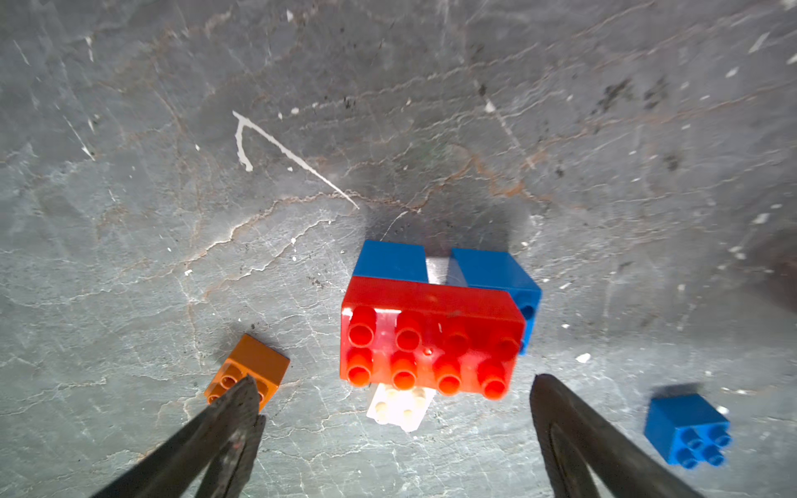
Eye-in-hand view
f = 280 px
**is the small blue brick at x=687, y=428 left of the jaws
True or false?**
false

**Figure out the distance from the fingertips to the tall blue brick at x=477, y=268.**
I'd put it at 6.3 cm.

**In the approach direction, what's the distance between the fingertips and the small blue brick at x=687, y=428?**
3.8 cm in the pointing direction.

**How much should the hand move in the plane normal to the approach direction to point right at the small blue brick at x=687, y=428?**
You'd move 17.1 cm right and 8.0 cm down.

